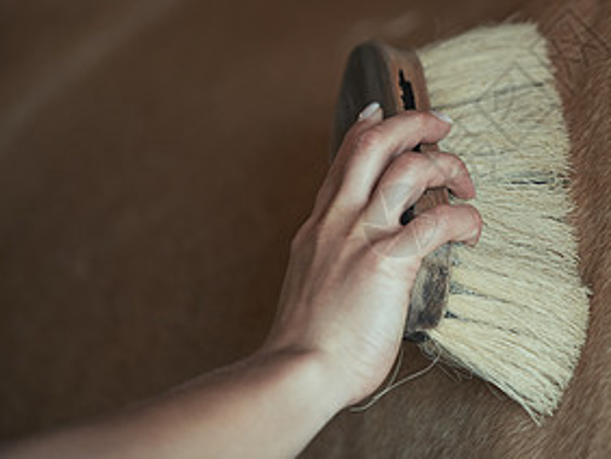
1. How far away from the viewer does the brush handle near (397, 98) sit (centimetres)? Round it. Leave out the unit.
99
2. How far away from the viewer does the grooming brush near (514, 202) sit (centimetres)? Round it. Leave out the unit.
98
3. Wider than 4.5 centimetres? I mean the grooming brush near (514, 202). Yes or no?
Yes.
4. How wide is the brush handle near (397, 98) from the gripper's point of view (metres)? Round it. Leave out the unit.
0.06
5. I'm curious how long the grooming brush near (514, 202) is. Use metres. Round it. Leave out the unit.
0.22
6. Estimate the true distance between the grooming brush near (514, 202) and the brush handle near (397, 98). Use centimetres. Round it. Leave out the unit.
9
